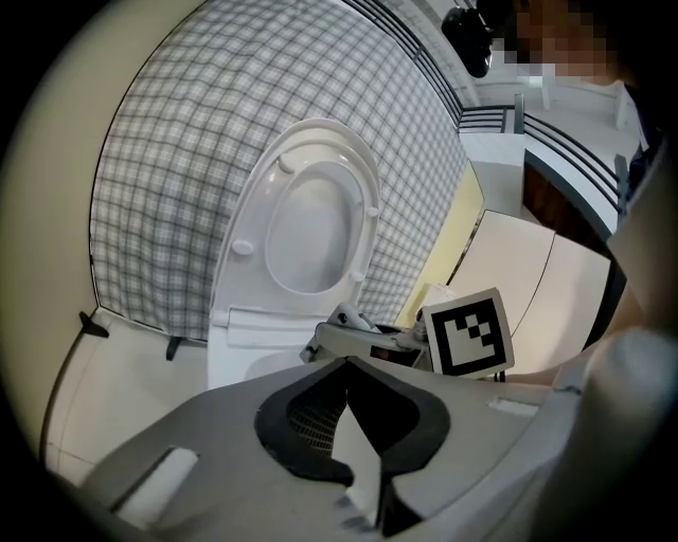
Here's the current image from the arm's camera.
1. Camera distance of the surface at (423, 210) (millimetres)? Leave out the unit.
935
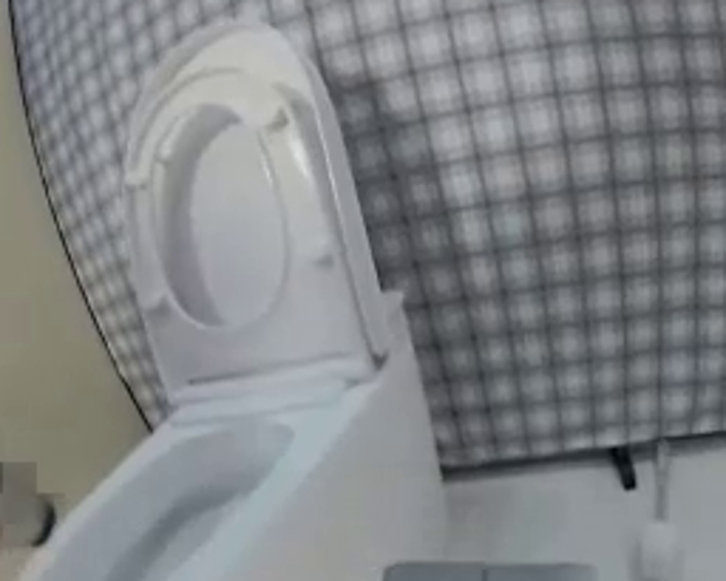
2. Camera distance of the surface at (350, 548) (millimetres)? Leave out the unit.
432
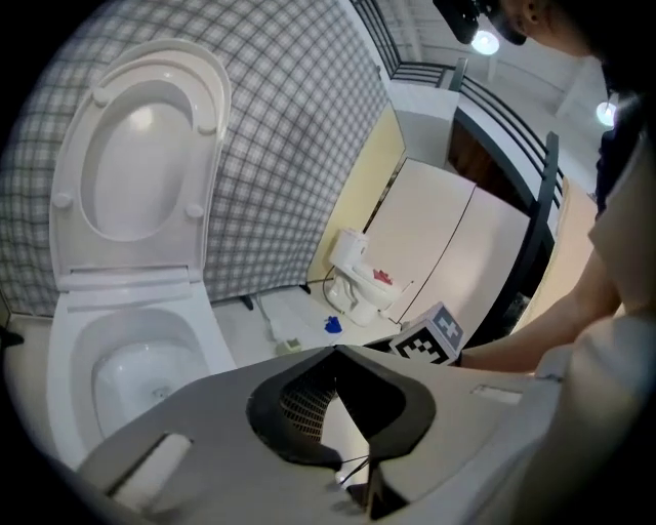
3. Camera distance of the surface at (268, 256) (millimetres)? Leave out the unit.
909
